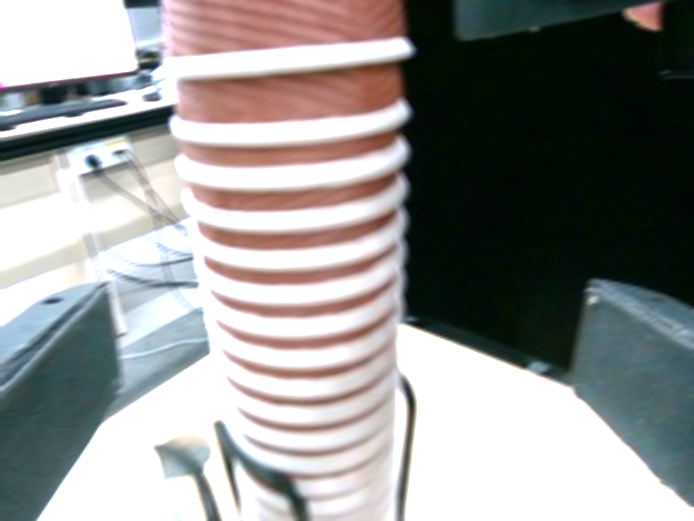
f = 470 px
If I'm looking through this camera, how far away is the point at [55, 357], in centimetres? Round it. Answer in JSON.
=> {"answer_cm": 7}
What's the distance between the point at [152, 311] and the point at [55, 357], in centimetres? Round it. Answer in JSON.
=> {"answer_cm": 184}
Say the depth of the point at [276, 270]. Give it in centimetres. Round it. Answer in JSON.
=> {"answer_cm": 16}
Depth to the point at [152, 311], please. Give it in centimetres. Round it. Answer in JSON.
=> {"answer_cm": 175}
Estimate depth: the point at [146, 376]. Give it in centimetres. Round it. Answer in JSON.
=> {"answer_cm": 143}
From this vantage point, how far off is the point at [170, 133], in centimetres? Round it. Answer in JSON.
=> {"answer_cm": 155}
